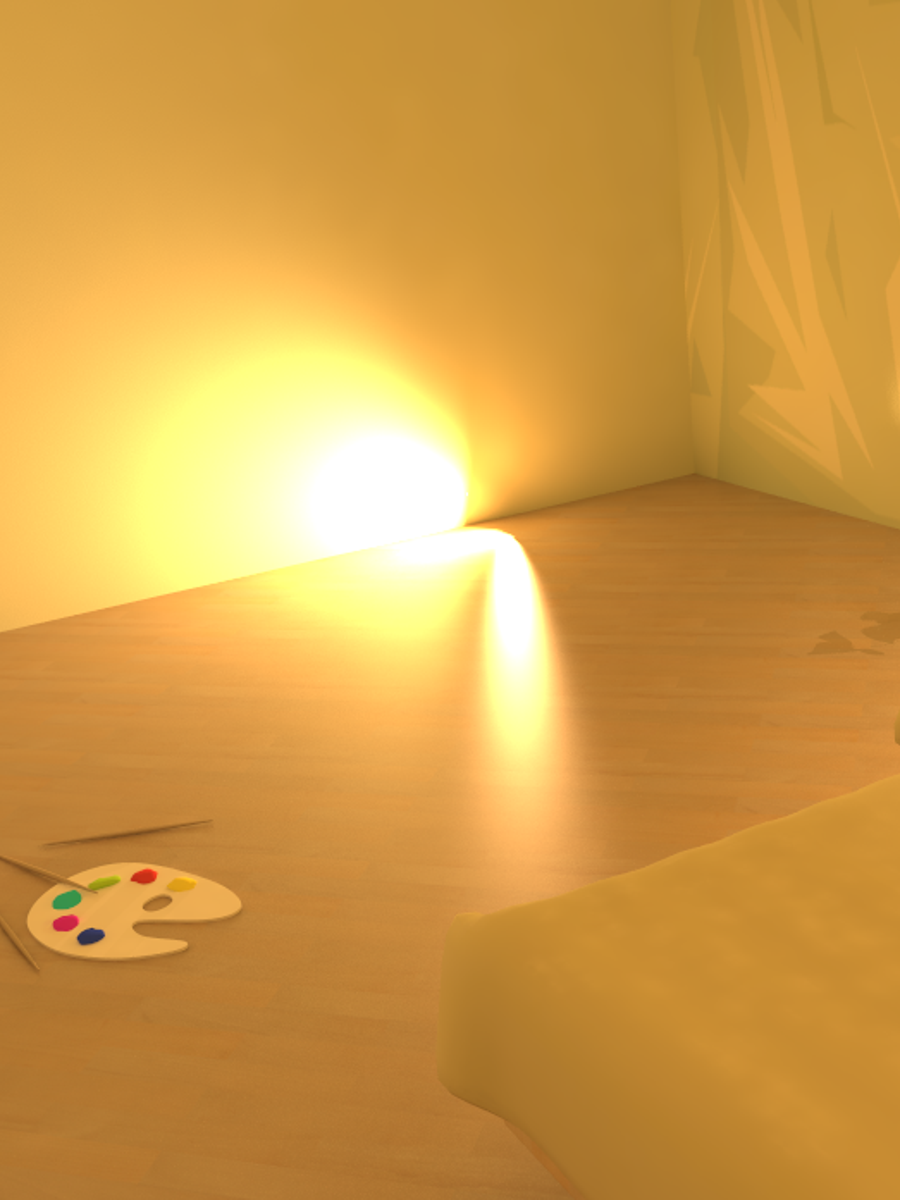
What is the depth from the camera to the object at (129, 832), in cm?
287.5
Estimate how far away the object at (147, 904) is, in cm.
258.8
